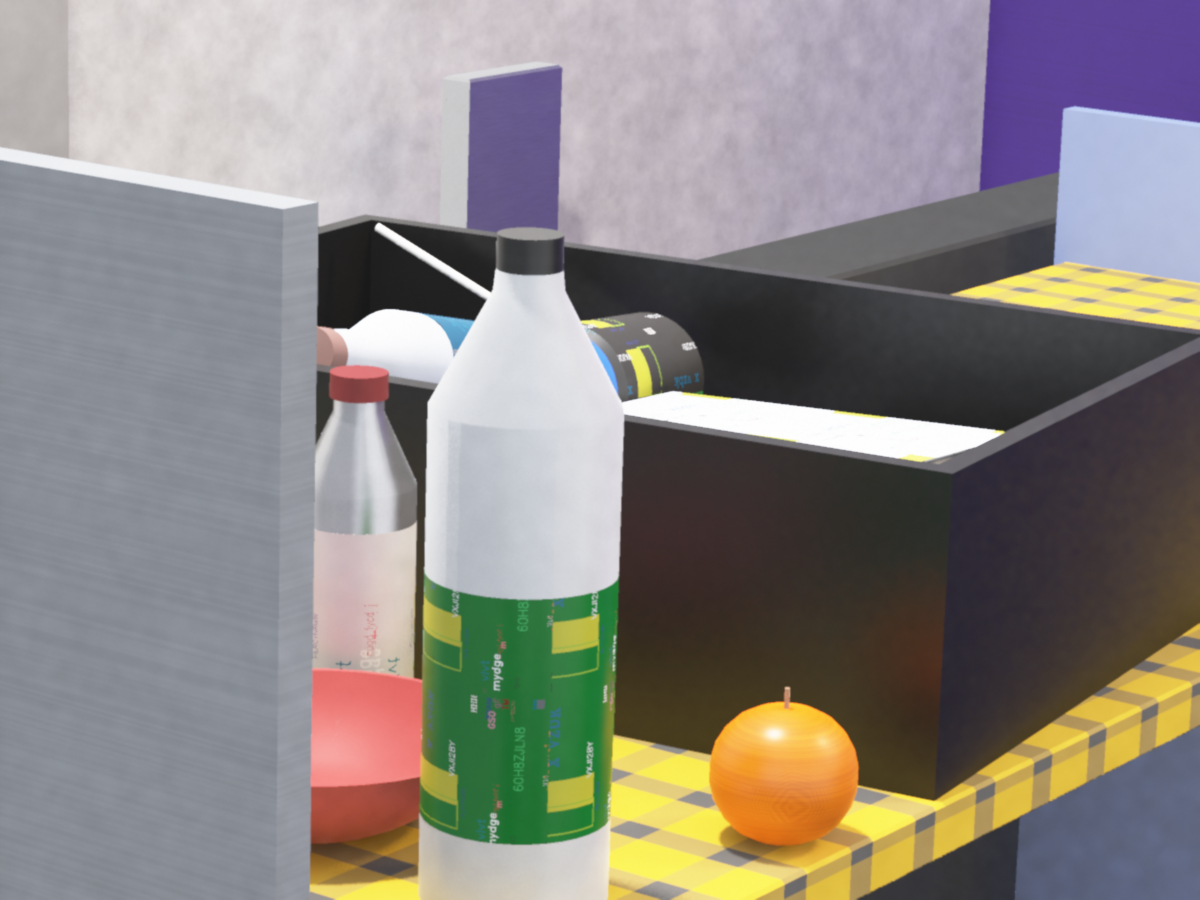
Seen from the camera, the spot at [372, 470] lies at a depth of 1.90 m.
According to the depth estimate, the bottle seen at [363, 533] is 1.90 m from the camera.
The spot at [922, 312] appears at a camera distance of 2.26 m.
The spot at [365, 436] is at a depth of 1.90 m.
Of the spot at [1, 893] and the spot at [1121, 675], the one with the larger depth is the spot at [1121, 675].
